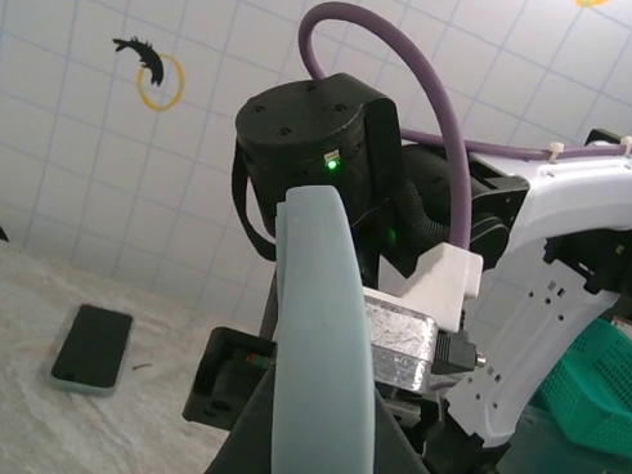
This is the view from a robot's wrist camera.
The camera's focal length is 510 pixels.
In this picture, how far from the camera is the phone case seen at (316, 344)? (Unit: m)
0.071 meters
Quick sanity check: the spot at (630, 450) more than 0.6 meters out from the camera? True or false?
true
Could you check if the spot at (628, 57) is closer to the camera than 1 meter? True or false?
true
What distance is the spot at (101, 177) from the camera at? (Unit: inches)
30.2 inches
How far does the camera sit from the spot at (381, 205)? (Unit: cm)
25.9 centimeters
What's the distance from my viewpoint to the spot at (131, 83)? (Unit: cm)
71.3 centimeters
